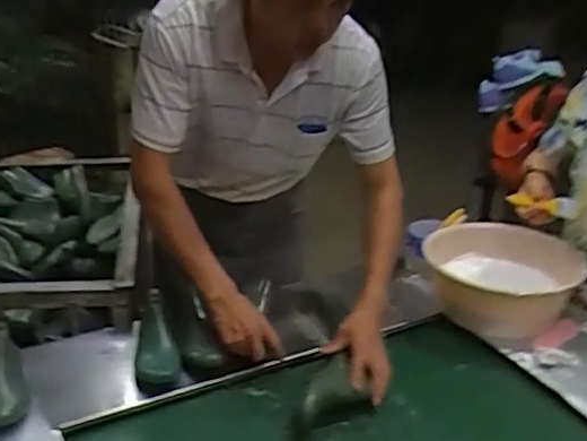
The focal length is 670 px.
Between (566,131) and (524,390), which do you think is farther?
(566,131)

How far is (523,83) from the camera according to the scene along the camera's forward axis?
2111 mm

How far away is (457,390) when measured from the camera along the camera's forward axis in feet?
3.902

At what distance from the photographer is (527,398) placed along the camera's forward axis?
1.185m

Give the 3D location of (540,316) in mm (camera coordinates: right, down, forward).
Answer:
(491, 190, 1355)

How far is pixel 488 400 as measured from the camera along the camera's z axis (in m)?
1.172

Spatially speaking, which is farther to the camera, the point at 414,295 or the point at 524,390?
the point at 414,295

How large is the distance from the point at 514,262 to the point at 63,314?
96.3 cm

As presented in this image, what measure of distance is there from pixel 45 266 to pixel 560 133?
4.029ft

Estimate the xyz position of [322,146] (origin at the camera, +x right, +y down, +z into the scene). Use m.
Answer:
(0.060, -0.154, 1.401)

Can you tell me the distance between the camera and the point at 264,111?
1.313 m

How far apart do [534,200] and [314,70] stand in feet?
1.784

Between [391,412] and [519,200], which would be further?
[519,200]

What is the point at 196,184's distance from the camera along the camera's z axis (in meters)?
1.337

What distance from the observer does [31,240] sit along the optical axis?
1504mm

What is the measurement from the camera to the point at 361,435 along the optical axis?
1077 mm

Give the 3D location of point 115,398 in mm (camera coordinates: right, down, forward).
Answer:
(-294, 294, 1107)

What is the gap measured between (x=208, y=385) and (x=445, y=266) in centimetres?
64.8

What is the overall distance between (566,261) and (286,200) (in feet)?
2.040

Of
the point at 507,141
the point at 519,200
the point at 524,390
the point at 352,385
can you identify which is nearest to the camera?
the point at 352,385

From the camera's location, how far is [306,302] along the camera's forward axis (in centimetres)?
152.0

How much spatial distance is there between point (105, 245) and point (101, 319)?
0.372 m

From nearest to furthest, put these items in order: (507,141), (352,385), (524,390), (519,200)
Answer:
1. (352,385)
2. (524,390)
3. (519,200)
4. (507,141)
